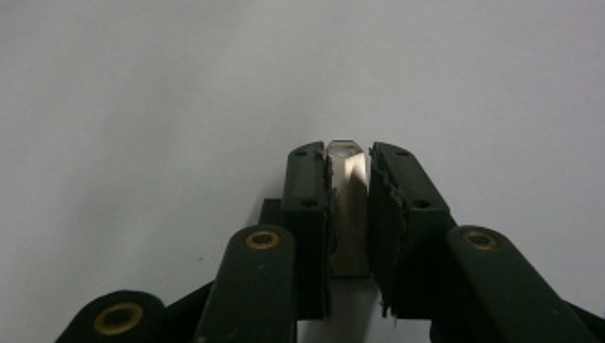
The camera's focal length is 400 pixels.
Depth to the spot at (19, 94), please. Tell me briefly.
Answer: It's about 13 centimeters away.
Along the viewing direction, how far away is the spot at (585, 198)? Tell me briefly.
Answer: About 11 centimeters.
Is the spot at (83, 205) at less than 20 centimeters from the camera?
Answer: yes
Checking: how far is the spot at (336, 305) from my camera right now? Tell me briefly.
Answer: Its depth is about 10 centimeters.
